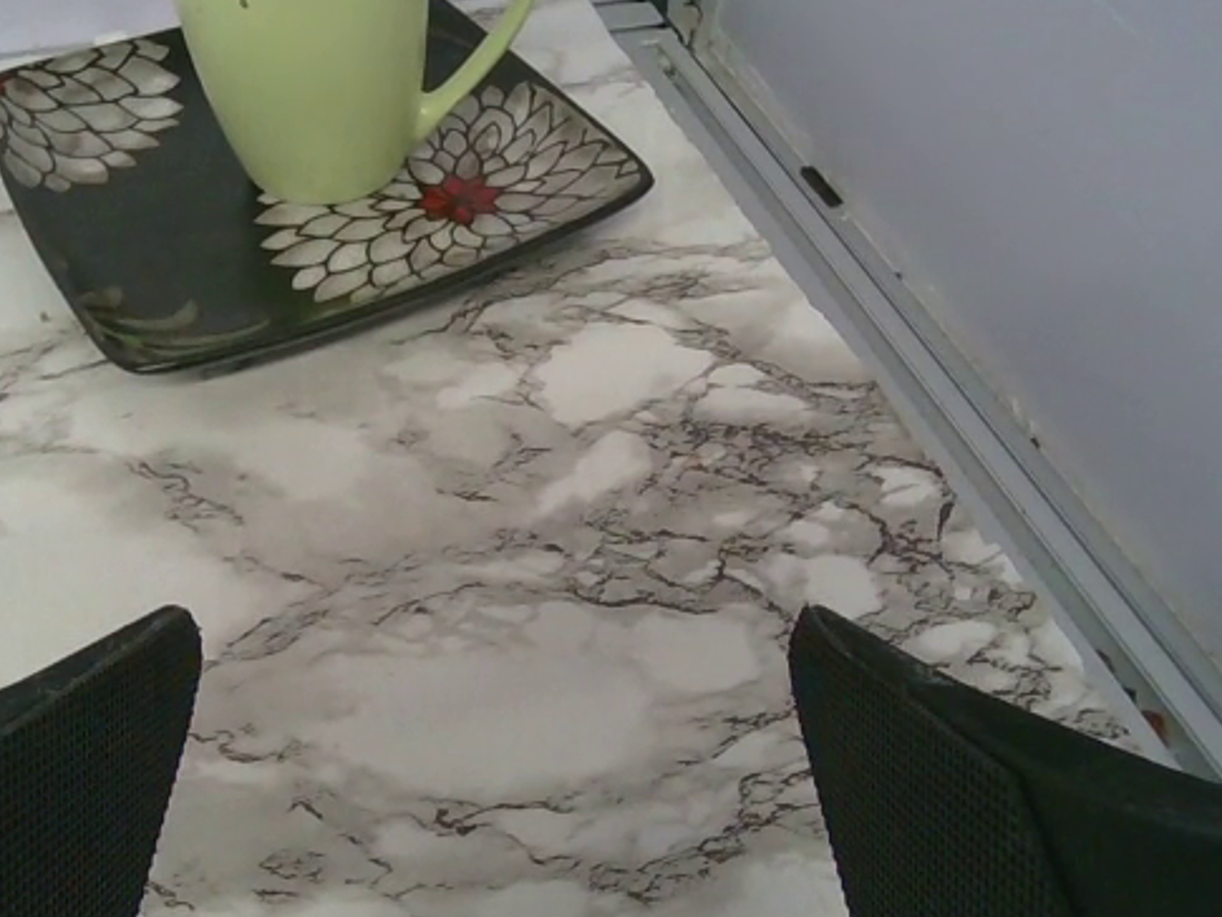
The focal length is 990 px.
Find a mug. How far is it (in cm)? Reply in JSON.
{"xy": [318, 31], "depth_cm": 29.3}
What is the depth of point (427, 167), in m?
0.368
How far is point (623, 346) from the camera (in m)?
0.323
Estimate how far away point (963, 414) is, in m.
0.343
